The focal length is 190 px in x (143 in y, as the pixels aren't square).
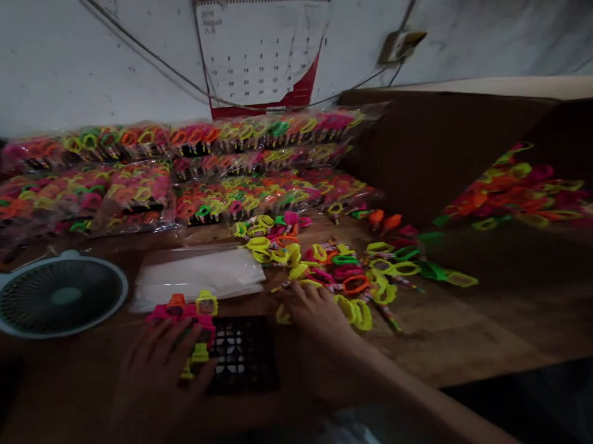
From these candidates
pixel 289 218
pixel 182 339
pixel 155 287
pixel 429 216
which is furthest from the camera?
pixel 429 216

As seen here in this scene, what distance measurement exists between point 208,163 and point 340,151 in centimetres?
45.5

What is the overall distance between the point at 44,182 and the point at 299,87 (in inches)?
35.18

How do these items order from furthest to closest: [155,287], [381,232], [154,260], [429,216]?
[429,216]
[381,232]
[154,260]
[155,287]

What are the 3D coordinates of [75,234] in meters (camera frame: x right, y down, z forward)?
(-0.614, 0.049, 0.383)

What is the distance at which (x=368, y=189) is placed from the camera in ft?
2.272

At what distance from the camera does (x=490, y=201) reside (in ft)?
2.598

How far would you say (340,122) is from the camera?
657 mm

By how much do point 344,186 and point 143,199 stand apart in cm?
57.9

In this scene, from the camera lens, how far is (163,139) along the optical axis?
46.6 cm

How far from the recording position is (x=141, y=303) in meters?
0.328

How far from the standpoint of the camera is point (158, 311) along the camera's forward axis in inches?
9.88

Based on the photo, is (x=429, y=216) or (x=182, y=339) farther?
(x=429, y=216)

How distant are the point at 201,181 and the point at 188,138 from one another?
0.193m

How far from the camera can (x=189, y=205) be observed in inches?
19.82

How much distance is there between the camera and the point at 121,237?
14.50 inches

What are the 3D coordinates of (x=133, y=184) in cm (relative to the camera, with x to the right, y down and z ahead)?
(-38.8, -12.3, 37.1)

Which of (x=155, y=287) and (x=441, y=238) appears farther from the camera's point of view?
(x=441, y=238)

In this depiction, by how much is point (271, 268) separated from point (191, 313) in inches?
9.22

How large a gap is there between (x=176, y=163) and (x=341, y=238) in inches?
23.50

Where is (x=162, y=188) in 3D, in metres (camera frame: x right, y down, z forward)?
(-0.344, -0.120, 0.424)

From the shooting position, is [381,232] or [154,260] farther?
[381,232]

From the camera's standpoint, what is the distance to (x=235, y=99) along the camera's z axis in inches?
23.99
